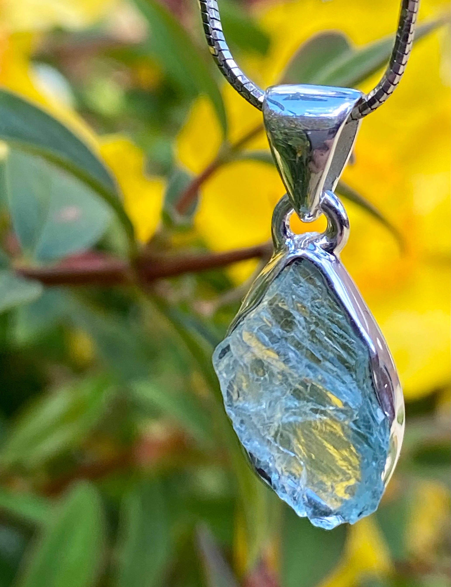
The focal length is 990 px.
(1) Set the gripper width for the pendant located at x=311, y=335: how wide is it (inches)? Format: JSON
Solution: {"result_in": 0.4}
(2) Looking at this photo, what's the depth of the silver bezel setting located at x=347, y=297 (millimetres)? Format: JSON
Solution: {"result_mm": 62}
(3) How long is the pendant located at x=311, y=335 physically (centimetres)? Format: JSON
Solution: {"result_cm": 2.8}
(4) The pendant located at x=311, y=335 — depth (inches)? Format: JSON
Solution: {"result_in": 2.5}
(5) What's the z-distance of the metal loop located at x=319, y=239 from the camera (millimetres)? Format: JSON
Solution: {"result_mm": 64}
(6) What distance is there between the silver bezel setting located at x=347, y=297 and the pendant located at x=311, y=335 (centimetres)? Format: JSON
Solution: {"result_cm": 0.3}
